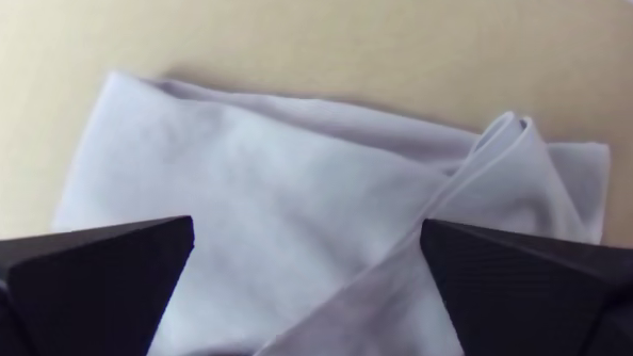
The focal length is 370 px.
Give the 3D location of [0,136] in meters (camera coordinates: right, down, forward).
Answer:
(-0.266, -0.025, 0.222)

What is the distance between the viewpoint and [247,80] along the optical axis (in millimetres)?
206

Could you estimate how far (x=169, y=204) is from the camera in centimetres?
17.7

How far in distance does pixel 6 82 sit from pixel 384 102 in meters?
0.32

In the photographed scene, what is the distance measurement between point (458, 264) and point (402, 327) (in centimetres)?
6.0

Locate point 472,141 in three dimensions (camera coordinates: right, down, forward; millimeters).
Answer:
(84, -18, 183)

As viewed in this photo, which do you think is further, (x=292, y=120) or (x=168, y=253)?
(x=292, y=120)

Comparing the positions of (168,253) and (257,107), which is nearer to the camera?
(168,253)

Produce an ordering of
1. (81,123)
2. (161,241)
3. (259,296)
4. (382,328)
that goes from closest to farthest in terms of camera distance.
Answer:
(161,241)
(382,328)
(259,296)
(81,123)

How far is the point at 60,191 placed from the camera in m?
0.20

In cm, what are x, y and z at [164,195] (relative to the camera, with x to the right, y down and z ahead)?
(-7.8, 1.0, 17.8)

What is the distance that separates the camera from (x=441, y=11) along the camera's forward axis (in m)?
0.20

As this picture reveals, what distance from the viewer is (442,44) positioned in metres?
0.20

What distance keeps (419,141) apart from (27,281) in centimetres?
17.9

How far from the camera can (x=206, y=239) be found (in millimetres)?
173

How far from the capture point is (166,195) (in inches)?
6.99

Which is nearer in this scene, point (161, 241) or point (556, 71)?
point (161, 241)

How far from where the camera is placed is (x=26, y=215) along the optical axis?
203mm

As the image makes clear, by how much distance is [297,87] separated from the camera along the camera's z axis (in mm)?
202

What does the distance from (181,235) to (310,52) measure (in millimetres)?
144

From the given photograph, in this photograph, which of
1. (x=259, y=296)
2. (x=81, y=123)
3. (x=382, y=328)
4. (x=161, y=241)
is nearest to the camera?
(x=161, y=241)

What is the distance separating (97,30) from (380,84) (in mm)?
219

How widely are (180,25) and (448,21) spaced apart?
177 mm
